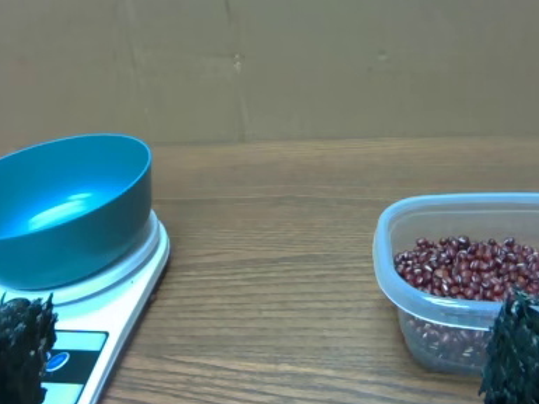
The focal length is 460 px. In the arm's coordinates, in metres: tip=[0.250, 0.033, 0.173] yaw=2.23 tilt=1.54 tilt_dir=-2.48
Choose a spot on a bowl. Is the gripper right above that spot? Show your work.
Bowl: pixel (77, 185)
Going straight down, the gripper lands: below the image
Error right in the image ≈ -0.209 m
Error up in the image ≈ 0.315 m
Image right, in the arm's axes = (cos(yaw), sin(yaw)) = (cos(2.23), sin(2.23)) = (-0.612, 0.790)
Image up, in the arm's axes = (-sin(yaw), cos(yaw)) = (-0.790, -0.612)
Move = error right × image right + error up × image up = -0.209 × (-0.612, 0.790) + 0.315 × (-0.790, -0.612) = (-0.121, -0.358) m
Goal = tip + move = (0.250, 0.033) + (-0.121, -0.358) = (0.129, -0.325) m
Length of the move = √((-0.121)² + (-0.358)²) = 0.378 m
Lined up (within 0.02 m)? 0.378 ≥ 0.02, so no
